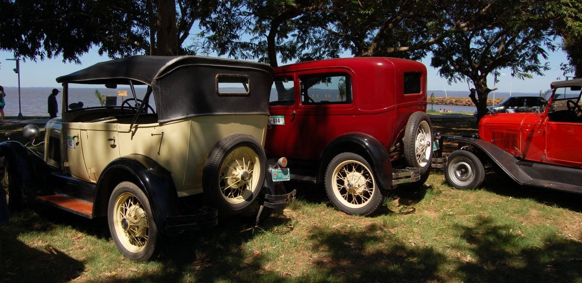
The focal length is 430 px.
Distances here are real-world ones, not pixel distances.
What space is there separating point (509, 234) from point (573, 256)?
24.8 inches

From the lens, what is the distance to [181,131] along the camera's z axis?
152 inches

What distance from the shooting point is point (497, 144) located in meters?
6.80

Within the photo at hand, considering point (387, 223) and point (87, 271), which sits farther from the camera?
point (387, 223)

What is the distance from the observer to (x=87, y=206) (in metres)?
4.41

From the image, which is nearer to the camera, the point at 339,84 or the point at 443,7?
the point at 339,84

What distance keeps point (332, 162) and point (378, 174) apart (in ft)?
2.27

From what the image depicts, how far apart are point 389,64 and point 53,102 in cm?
1113

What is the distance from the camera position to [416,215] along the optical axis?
213 inches

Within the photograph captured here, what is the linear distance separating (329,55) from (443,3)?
338cm

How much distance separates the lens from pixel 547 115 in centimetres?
612

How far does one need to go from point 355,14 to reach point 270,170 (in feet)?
16.5

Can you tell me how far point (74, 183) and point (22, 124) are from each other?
501 inches

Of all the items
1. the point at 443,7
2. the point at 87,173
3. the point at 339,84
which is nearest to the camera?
the point at 87,173

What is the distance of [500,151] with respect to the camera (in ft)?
20.8

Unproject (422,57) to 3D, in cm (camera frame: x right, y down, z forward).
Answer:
(468, -299, 1525)

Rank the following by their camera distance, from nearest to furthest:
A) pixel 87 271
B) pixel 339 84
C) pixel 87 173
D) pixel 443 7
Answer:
1. pixel 87 271
2. pixel 87 173
3. pixel 339 84
4. pixel 443 7

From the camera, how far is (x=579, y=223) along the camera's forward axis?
5.13 metres

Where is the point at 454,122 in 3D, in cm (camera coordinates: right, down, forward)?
(755, -88, 1988)

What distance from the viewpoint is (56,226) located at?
4945 mm

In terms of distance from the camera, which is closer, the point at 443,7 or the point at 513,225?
the point at 513,225

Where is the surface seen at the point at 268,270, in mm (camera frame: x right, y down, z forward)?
(-207, 1163, 3875)

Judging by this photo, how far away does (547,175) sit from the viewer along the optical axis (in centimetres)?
579
